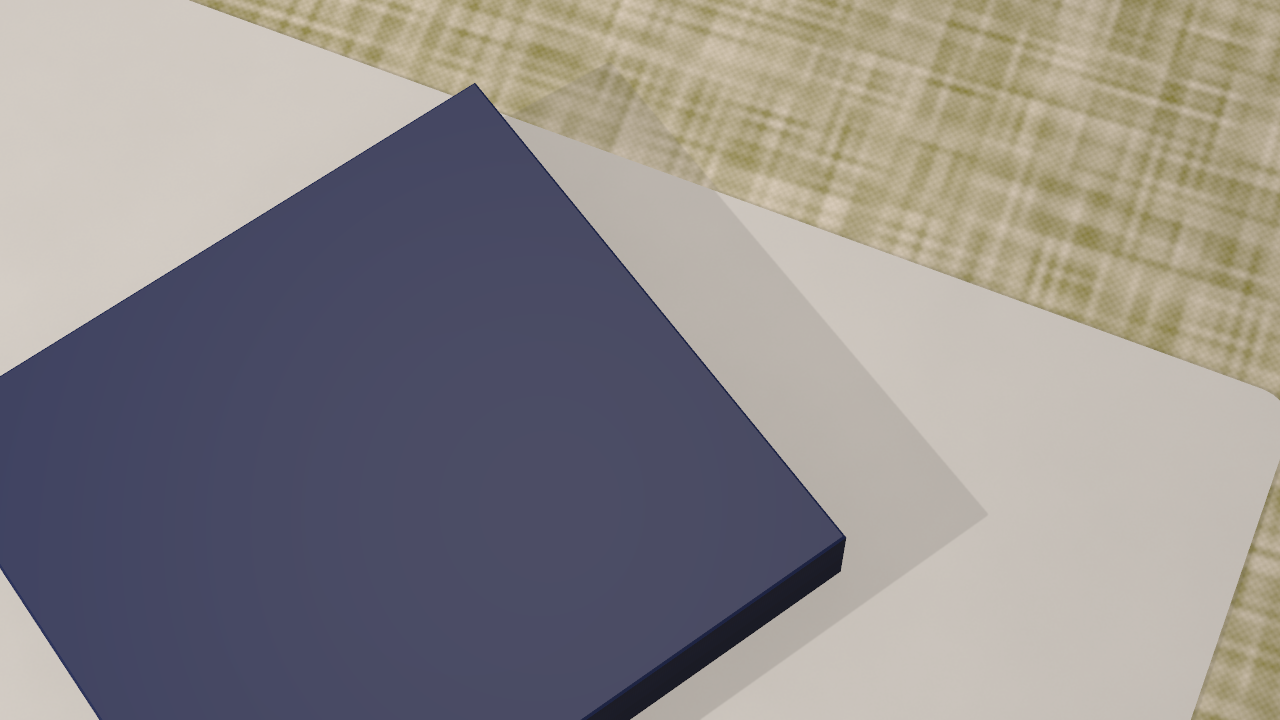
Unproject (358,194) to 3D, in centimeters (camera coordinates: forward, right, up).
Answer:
(82.0, -9.2, 5.4)

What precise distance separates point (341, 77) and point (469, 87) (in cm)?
6.2

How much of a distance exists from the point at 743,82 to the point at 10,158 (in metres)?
0.26

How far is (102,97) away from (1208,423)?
394mm

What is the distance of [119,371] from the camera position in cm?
79.4

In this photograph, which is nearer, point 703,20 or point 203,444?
point 203,444

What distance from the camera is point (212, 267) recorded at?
0.81 meters

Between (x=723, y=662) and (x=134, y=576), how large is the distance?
7.23 inches

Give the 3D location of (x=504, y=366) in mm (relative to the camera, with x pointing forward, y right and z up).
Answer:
(792, -43, -2)

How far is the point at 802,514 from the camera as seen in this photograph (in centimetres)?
77.0

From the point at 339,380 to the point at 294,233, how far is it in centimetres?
5.5

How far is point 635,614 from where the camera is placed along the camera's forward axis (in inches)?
29.79

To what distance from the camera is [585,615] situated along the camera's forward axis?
75.7cm

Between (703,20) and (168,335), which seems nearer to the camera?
(168,335)

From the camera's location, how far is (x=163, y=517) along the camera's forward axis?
77.2cm

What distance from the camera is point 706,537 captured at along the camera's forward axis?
76.7 cm

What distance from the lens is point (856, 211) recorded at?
85.1cm

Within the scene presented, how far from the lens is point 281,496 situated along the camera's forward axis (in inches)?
30.50

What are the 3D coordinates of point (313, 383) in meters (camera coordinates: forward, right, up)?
(0.791, -0.103, -0.007)

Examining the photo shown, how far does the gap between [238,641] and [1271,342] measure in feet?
1.15
